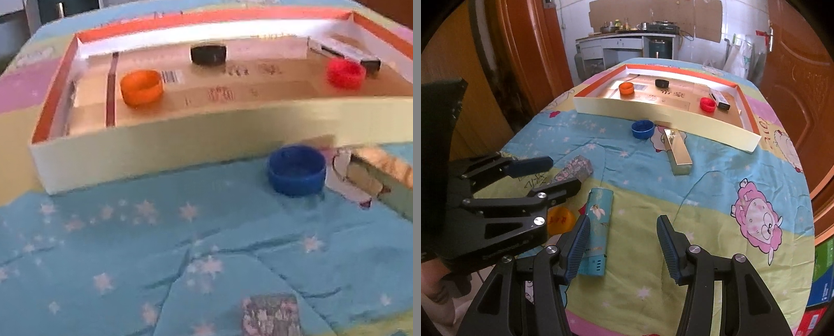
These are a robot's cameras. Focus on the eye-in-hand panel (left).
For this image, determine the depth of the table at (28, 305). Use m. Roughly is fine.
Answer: Roughly 0.15 m.
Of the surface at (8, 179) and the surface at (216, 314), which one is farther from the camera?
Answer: The surface at (8, 179) is deeper.
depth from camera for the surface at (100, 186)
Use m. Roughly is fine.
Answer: I'd say 0.21 m.
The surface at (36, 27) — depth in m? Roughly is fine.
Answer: 1.61 m.
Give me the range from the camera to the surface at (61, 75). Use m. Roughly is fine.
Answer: Roughly 0.29 m from the viewpoint.
